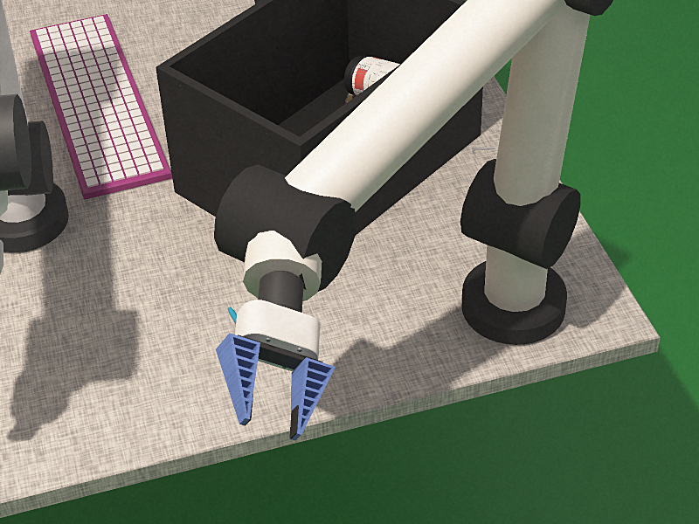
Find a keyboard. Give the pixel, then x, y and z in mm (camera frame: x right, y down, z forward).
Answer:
[99,107], at (-380, -234, 2126)

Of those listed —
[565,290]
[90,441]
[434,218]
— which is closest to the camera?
[90,441]

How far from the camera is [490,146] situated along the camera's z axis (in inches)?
81.17

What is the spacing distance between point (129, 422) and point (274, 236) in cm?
41.4

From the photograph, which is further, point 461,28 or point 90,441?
point 90,441

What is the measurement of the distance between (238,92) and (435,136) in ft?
0.945

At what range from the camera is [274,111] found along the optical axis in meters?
2.084

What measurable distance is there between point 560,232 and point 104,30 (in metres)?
0.943

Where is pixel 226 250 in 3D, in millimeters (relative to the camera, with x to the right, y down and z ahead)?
(-128, -12, 1462)

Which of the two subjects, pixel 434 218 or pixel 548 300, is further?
pixel 434 218

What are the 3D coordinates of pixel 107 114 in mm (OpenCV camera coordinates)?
(-365, -222, 2114)

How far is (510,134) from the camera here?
1.616 m

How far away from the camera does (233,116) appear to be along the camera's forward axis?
179.2 cm

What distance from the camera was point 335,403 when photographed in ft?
5.628

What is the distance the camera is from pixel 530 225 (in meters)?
1.648

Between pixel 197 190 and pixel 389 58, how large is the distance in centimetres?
37.2

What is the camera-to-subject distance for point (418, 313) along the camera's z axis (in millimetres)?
1821

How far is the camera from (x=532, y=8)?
1469 mm
